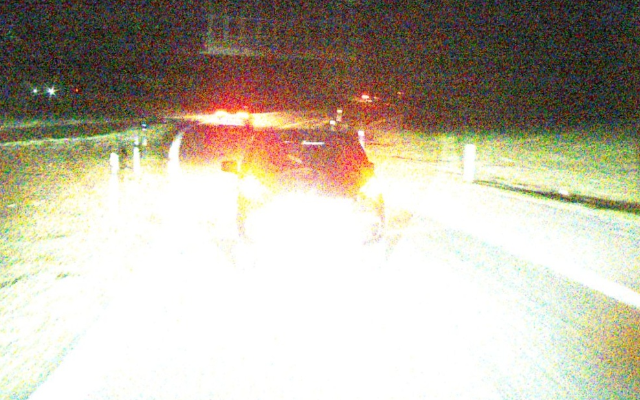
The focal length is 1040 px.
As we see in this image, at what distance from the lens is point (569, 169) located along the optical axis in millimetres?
32677

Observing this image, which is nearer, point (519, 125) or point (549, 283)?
point (549, 283)

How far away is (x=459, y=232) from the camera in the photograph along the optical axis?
15.0 metres

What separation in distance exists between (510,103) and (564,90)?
9.25 ft

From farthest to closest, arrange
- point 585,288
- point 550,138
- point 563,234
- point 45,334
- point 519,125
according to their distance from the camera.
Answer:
point 519,125 > point 550,138 > point 563,234 > point 585,288 > point 45,334

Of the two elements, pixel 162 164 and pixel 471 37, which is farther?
pixel 471 37

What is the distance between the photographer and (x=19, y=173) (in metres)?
28.1

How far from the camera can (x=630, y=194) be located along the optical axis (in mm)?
26178

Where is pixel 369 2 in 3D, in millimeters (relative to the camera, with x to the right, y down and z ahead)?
(3257, -12359, 67997)

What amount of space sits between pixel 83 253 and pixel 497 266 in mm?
4923

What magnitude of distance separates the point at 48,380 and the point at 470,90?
46293mm

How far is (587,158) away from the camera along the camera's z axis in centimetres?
3610

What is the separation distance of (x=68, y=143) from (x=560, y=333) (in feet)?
120

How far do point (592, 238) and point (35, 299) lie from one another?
318 inches

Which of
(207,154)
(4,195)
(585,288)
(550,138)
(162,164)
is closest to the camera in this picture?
(585,288)

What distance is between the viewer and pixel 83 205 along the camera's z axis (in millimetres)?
19744

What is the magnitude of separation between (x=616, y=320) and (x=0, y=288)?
5748mm

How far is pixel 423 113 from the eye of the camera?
5371 cm

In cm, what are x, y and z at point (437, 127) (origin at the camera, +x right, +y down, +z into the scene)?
(616, -361, 5463)

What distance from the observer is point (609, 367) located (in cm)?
671

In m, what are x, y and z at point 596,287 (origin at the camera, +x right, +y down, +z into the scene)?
(2.68, 0.81, 10.05)

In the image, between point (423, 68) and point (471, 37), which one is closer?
point (471, 37)

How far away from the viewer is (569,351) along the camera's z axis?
7.18 meters
